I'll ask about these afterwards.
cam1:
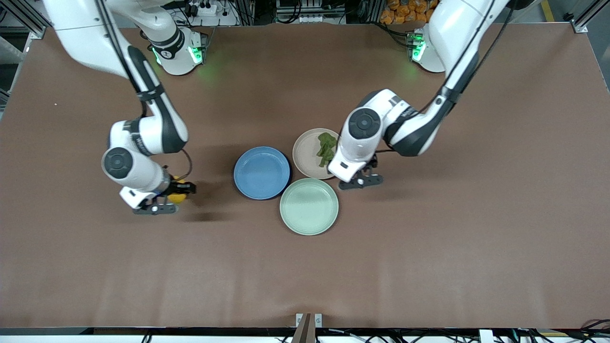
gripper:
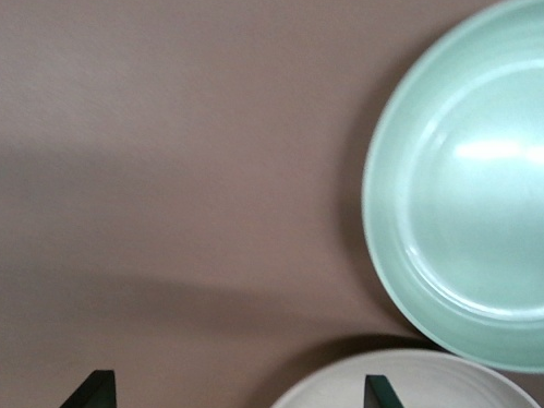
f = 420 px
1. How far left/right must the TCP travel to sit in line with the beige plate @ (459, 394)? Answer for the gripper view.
right: 12.7 cm
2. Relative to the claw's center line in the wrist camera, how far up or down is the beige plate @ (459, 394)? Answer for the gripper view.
down: 4.2 cm
